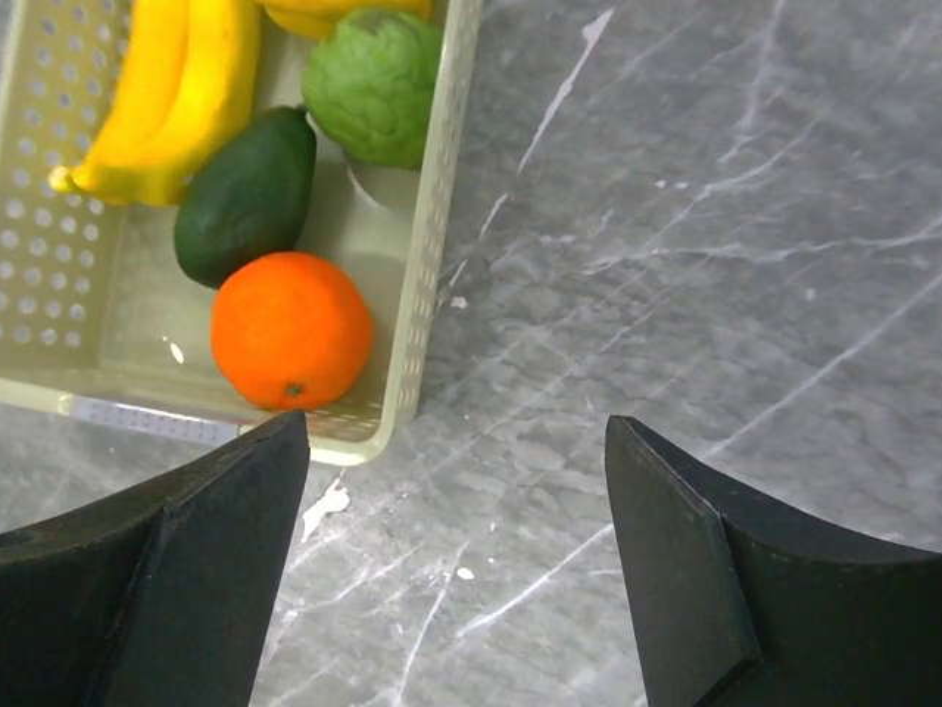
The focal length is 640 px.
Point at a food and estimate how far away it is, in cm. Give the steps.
Location: (246, 202)
Endpoints: (179, 267), (316, 144)
Apparent span = √((316 − 179)² + (267 − 144)²) = 184 px
Real span ≈ 9.1 cm
Distance from the camera = focal length × real span ÷ apparent span = 640 × 9.1 ÷ 184 = 31.7 cm
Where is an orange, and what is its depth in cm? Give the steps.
Location: (289, 315)
Endpoints: (211, 330), (373, 330)
Apparent span = 373 − 211 = 162 px
Real span ≈ 7.3 cm
Distance from the camera = focal length × real span ÷ apparent span = 640 × 7.3 ÷ 162 = 28.8 cm
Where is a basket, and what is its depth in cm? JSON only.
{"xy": [81, 323], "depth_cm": 35.0}
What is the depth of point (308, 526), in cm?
34.7
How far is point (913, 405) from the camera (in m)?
0.310
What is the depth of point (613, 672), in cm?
32.2
